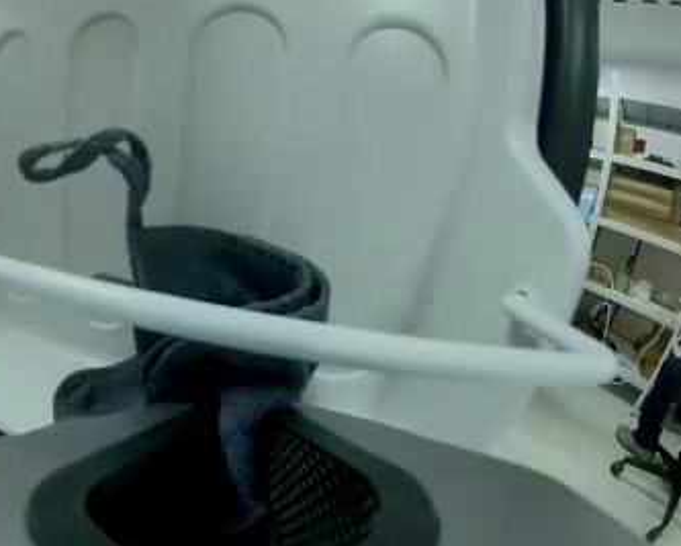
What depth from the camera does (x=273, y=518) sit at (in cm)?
9.5

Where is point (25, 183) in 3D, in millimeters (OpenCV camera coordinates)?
(-154, -45, 98)

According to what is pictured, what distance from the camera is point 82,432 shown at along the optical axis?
0.180 feet

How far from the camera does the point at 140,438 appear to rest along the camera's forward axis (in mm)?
63

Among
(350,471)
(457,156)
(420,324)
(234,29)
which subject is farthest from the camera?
(420,324)

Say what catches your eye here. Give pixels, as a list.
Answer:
- cloth (232, 268)
- thin white rail (442, 350)

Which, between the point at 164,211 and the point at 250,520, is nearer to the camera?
the point at 250,520

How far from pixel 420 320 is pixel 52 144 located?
189 mm

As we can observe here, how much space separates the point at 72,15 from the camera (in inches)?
2.95

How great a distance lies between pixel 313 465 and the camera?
8.0 centimetres

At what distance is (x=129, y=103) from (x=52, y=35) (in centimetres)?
6.0

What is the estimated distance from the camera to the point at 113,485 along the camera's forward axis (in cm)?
4.9

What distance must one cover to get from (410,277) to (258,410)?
0.081 meters

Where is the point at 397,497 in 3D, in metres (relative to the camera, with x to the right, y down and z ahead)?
(0.015, 0.049, 0.062)

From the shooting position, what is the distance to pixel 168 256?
9.3cm

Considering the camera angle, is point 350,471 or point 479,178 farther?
point 479,178

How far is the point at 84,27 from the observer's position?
0.258 ft

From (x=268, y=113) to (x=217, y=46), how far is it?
34mm
